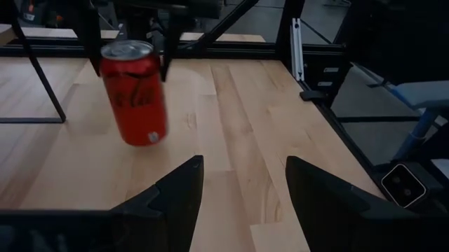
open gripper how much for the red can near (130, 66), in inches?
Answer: 2.2 in.
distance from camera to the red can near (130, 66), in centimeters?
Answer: 22.8 cm.
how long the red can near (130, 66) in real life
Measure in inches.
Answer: 4.9 in.
